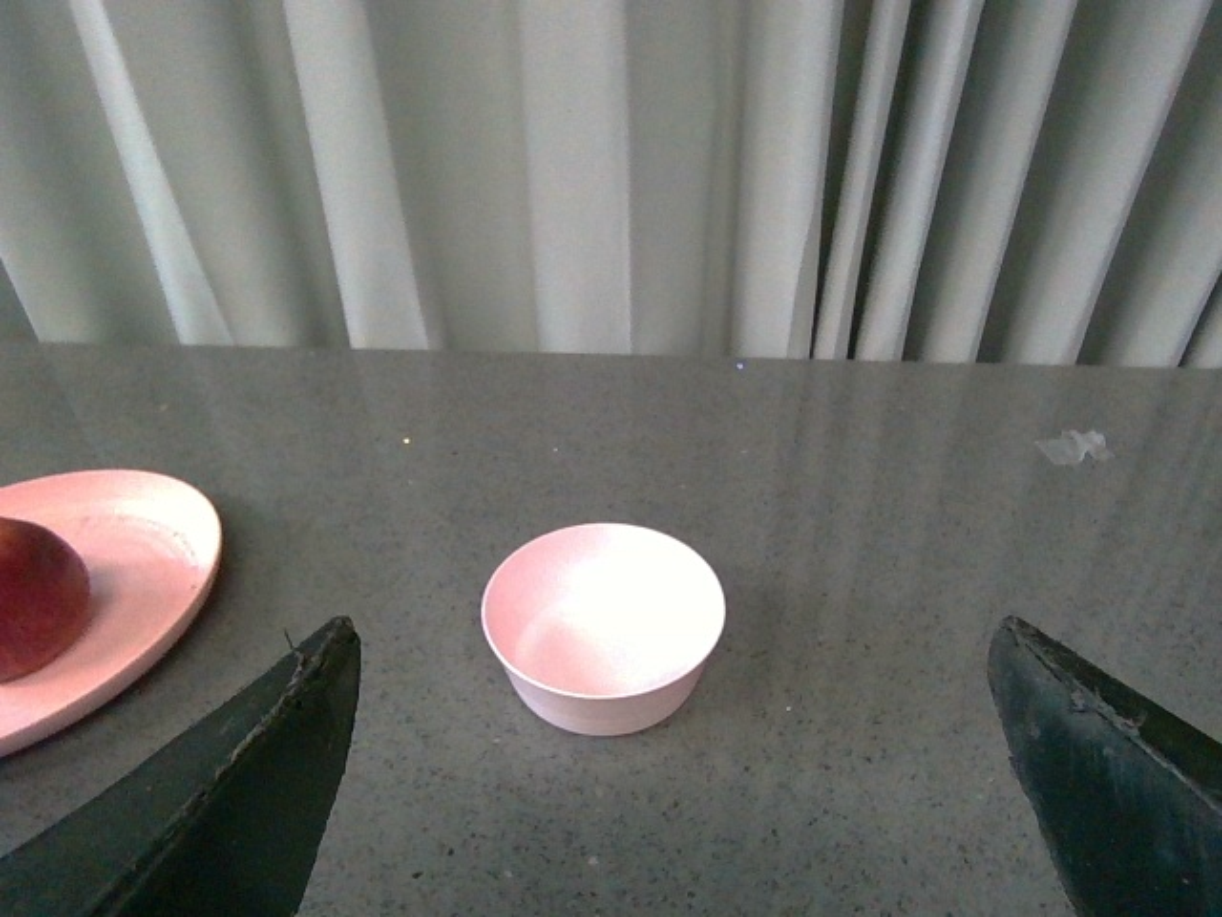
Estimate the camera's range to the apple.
390 mm
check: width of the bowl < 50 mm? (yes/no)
No
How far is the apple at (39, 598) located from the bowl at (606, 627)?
297 mm
